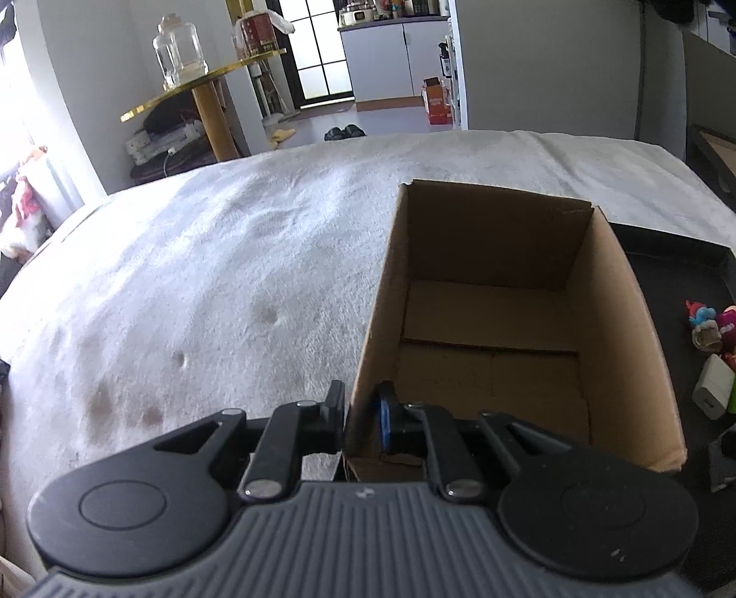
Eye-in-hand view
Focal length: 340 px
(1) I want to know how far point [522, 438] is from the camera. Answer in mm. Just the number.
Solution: 80
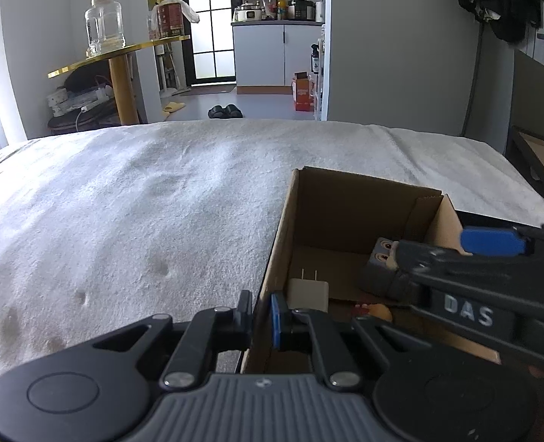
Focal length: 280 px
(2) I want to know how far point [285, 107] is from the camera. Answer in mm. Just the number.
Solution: 2048
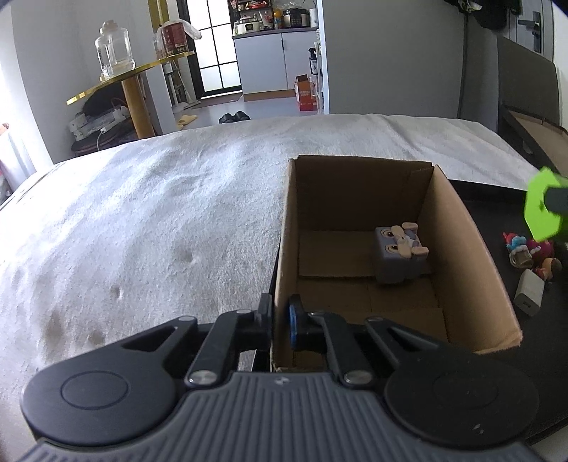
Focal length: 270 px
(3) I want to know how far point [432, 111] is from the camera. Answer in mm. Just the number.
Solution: 1264
